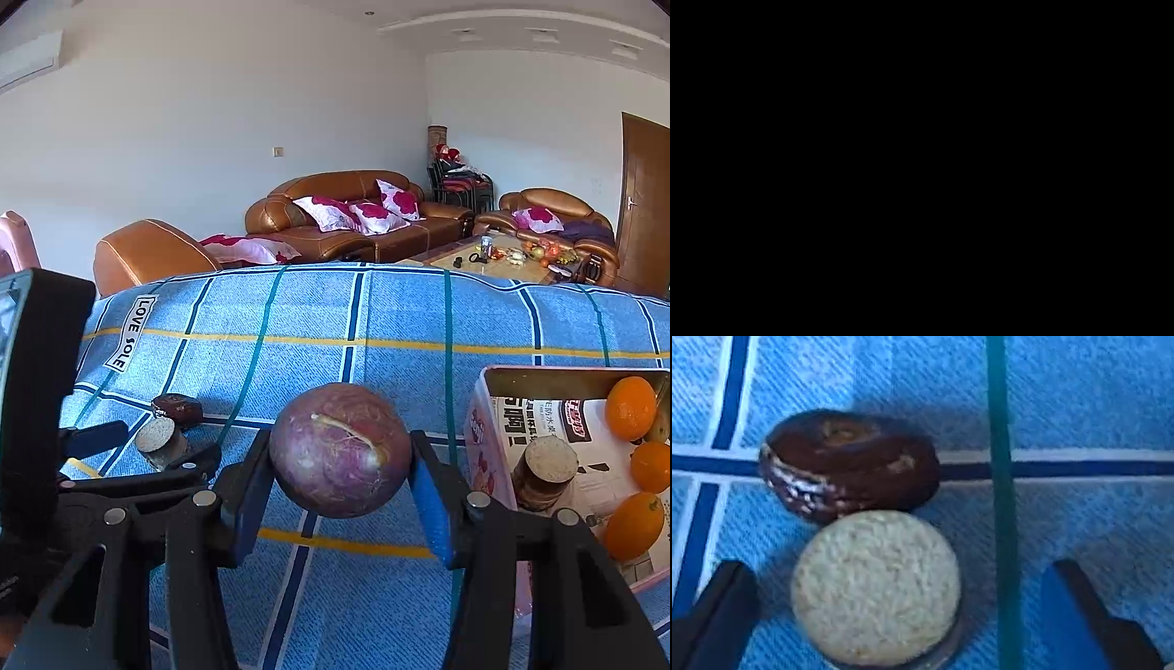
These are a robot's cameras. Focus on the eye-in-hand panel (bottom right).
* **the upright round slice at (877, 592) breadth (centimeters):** 3.2
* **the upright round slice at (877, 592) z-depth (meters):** 0.094
